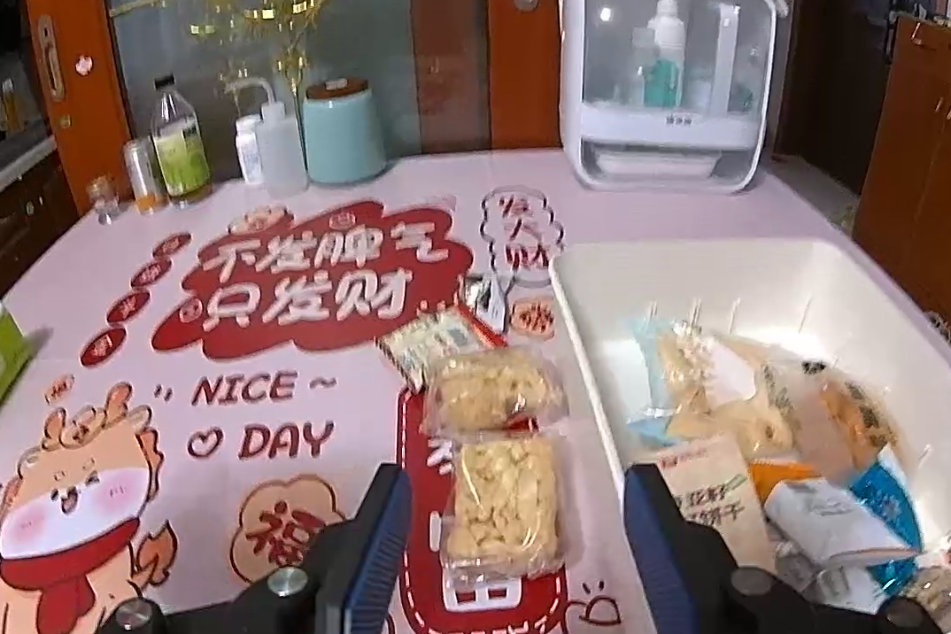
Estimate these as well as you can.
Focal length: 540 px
Is it accurate to tell a viewer of this photo that the packet located at <503, 522> sits on the left side of the teal canister? No.
Which has less clearance from the photo's bottom edge, the packet located at <503, 522> or the teal canister? The packet.
If one person said the teal canister is left of the packet located at <503, 522> and another said the packet located at <503, 522> is left of the teal canister, which claim would be wrong, the second claim or the first claim? The second claim.
Were both items moved onto the same ray from the camera without changing their distances, which would be the occluder, the packet located at <503, 522> or the teal canister? The packet.
